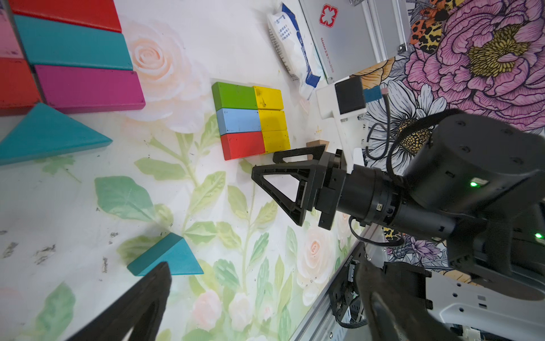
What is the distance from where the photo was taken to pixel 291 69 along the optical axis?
337 millimetres

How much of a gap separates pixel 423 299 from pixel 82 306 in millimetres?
451

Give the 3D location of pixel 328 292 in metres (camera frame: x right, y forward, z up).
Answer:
(0.126, 0.386, -0.242)

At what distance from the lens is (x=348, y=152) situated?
0.204m

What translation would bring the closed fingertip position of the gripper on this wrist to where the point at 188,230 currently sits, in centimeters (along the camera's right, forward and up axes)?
(-8.2, 10.7, -1.4)

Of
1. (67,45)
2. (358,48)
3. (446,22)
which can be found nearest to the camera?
(67,45)

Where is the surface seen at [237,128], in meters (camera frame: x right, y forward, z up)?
(-0.037, 0.242, 0.043)

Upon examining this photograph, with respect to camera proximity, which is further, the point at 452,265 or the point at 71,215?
the point at 452,265

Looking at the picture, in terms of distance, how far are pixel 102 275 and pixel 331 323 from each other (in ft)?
1.326

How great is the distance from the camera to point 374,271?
8.5cm

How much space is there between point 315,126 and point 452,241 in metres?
0.275

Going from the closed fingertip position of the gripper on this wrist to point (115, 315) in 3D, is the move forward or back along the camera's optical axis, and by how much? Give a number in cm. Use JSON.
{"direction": "back", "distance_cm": 3.1}

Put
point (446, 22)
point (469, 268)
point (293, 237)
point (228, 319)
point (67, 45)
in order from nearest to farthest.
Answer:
point (67, 45) < point (469, 268) < point (228, 319) < point (293, 237) < point (446, 22)

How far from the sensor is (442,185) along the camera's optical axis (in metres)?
0.150

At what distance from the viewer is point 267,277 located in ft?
0.893

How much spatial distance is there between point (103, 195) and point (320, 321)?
396 mm

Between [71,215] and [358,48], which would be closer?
[71,215]

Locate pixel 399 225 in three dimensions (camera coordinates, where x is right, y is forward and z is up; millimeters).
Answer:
(140, 200, -59)

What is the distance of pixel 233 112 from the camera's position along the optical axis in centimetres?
24.2

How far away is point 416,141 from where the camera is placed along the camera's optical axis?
1.869ft

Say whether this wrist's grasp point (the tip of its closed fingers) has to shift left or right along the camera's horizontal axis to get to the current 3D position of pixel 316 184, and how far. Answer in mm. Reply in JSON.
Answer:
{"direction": "right", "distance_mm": 49}

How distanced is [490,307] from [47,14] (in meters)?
0.585

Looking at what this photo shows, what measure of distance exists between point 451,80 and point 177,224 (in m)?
0.700

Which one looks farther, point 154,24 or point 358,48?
point 358,48

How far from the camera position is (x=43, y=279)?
13.0 centimetres

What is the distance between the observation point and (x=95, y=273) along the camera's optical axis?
14.8 cm

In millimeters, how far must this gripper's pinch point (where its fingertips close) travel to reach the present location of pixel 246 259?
170
